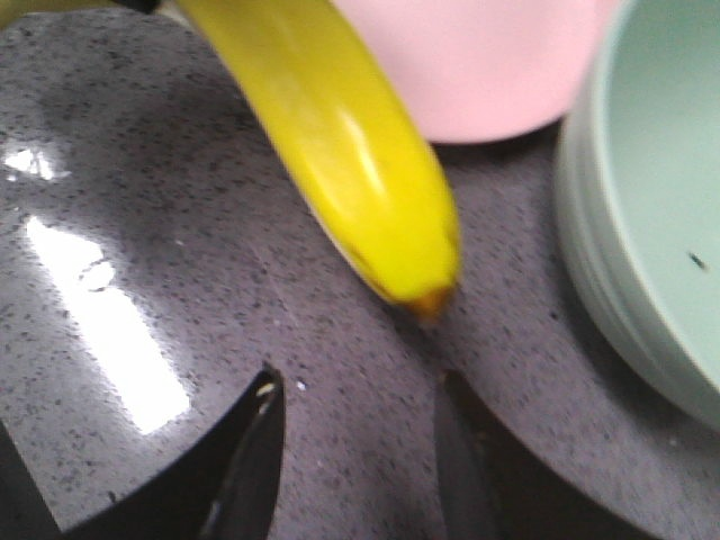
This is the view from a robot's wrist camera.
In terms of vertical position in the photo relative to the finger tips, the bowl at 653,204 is further up.
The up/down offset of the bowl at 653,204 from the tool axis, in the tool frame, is 2 millimeters up.
